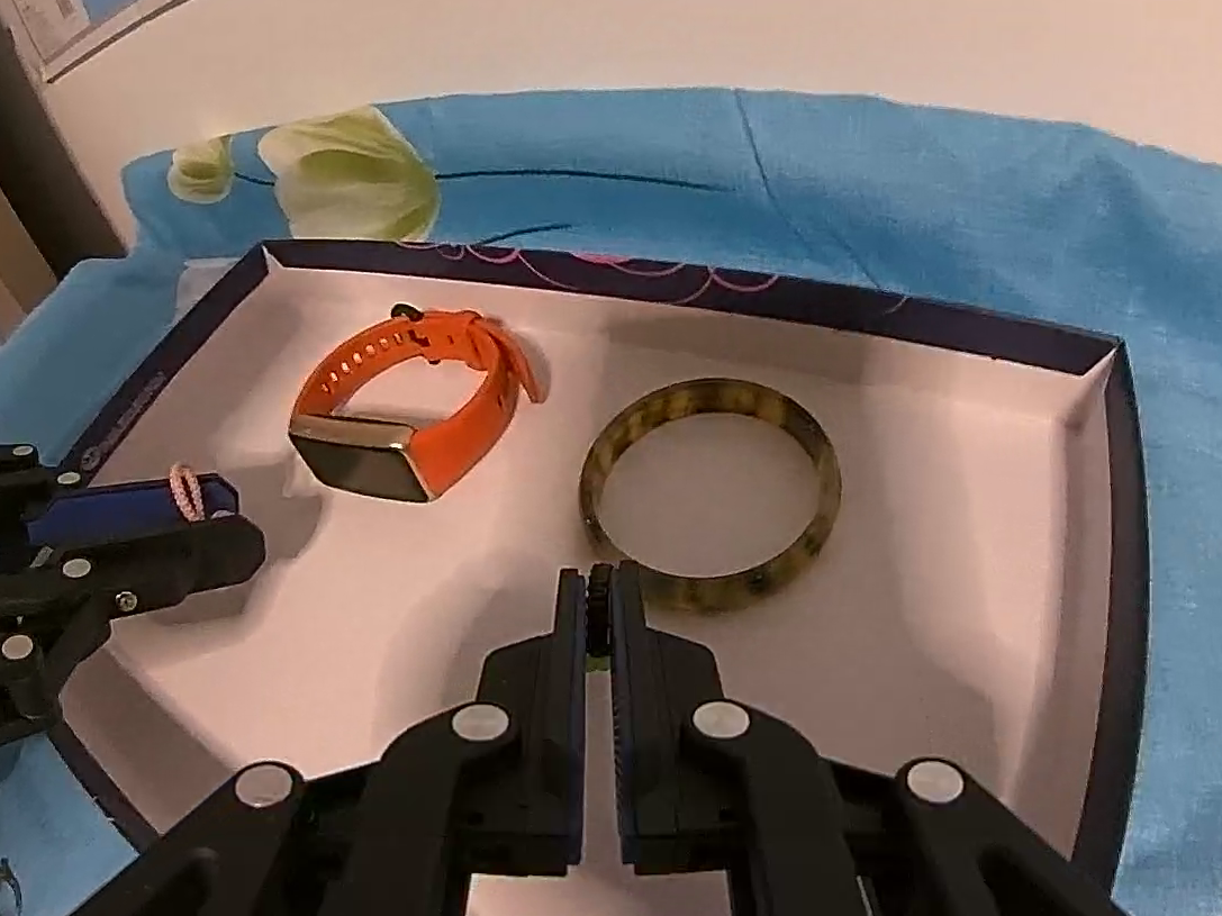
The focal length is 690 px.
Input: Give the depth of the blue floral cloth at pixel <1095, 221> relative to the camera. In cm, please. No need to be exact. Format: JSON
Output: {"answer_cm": 17}
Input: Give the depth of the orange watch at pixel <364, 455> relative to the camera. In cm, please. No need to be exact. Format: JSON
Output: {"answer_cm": 17}
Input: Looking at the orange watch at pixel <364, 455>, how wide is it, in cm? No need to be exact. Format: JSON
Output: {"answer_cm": 7}
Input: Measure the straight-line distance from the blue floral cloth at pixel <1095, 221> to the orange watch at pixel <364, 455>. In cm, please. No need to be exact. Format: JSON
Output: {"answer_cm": 23}
